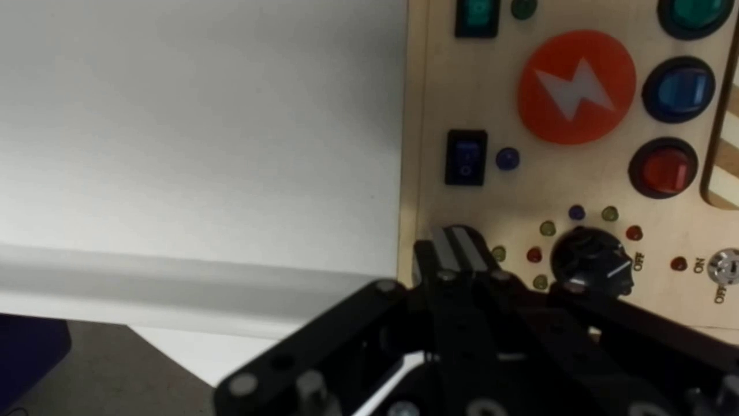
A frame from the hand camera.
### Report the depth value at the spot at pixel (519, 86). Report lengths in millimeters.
155 mm.

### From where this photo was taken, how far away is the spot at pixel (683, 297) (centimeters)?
Approximately 16.7 cm.

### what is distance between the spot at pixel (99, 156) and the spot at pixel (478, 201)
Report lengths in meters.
The distance is about 0.181 m.

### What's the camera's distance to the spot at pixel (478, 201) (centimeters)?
It's roughly 16.9 cm from the lens.

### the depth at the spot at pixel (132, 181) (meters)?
Approximately 0.209 m.

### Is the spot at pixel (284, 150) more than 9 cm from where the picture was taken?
yes

